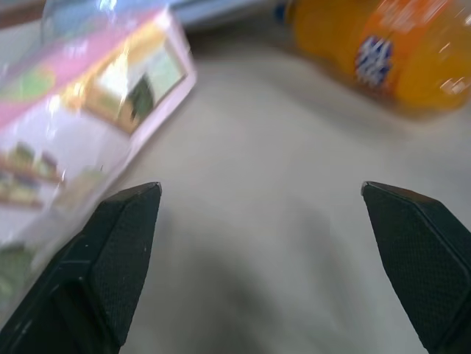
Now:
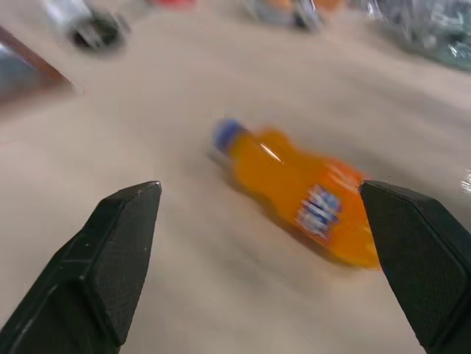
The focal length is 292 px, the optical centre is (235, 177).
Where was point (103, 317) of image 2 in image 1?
on the gripper
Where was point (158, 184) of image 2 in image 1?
on the gripper
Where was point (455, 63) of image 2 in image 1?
out of view
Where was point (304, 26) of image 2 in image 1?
out of view
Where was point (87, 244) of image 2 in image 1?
on the gripper
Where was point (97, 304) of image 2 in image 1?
on the gripper
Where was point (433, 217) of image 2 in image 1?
on the gripper
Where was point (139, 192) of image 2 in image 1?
on the gripper
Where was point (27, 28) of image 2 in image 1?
out of view
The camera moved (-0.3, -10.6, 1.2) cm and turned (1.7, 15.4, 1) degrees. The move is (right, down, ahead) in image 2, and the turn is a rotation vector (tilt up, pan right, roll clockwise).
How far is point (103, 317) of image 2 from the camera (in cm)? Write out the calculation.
Same point in image 1: it moves with the camera, so can't triangulate
Depth ≈ 6.1 cm
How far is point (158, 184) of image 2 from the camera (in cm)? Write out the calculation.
Same point in image 1: it moves with the camera, so can't triangulate
Depth ≈ 10.0 cm
